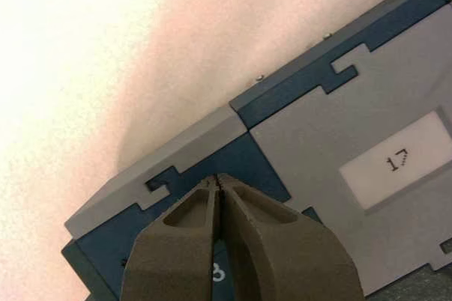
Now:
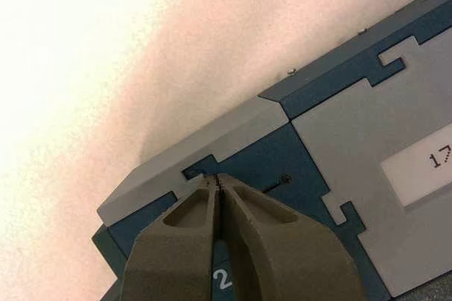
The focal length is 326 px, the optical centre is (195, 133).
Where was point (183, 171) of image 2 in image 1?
[146, 183]
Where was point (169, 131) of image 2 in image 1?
[145, 140]
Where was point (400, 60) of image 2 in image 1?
[353, 67]
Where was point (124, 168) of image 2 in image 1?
[102, 178]
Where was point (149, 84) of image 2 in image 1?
[123, 95]
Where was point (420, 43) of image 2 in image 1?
[371, 50]
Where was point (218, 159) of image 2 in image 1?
[179, 171]
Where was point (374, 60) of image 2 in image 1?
[327, 68]
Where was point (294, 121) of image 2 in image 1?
[252, 131]
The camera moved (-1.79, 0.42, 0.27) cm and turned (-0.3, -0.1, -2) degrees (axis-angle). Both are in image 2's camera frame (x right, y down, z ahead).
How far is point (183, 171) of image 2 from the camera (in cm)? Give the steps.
In image 1: (146, 183)
Lens distortion: small
With the camera's turn undone = (146, 183) rotated by (0.3, 0.1, 2) degrees = (145, 180)
Shift in x = 145 - 183 = -38 px
Pixels from centre = 145 - 195 = -50 px
Depth = (focal length × move right - pixels from centre × move ahead) / shift = (326 × (-1.79) - (-50) × 0.27) / (-38) = (-583.54 - (-13.5)) / (-38) = -570.04 / (-38) = 15.0 cm
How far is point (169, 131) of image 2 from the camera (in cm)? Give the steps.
In image 1: (145, 140)
Lens distortion: small
With the camera's turn undone = (145, 140) rotated by (0.3, 0.1, 2) degrees = (145, 137)
Shift in x = 145 - 169 = -24 px
Pixels from centre = 145 - 195 = -50 px
Depth = (focal length × move right - pixels from centre × move ahead) / shift = (326 × (-1.79) - (-50) × 0.27) / (-24) = (-583.54 - (-13.5)) / (-24) = -570.04 / (-24) = 23.8 cm
